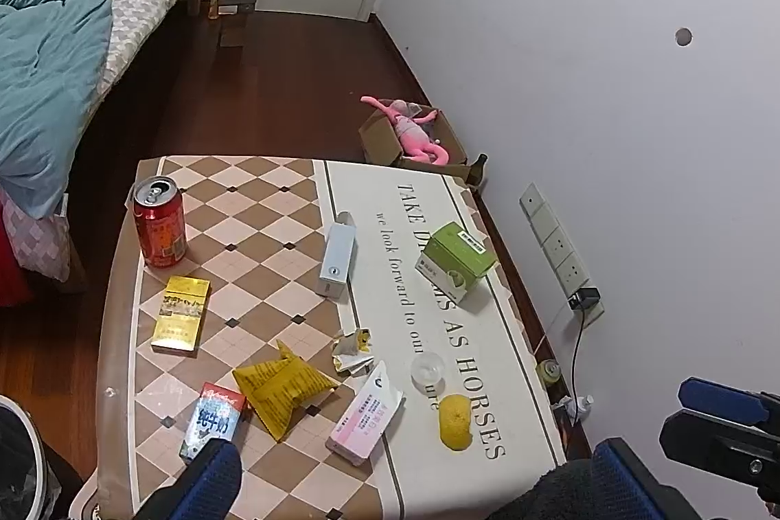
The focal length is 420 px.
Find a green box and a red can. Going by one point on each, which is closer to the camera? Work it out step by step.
Green box: pixel (452, 262), depth ≈ 56.2 cm
Red can: pixel (158, 199), depth ≈ 39.5 cm
Comparison: 39.5 < 56.2
Closer to the camera: red can
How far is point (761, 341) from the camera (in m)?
0.583
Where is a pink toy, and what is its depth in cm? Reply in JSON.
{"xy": [417, 147], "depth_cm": 126.1}
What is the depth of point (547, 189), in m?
1.084
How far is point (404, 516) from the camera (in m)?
0.427
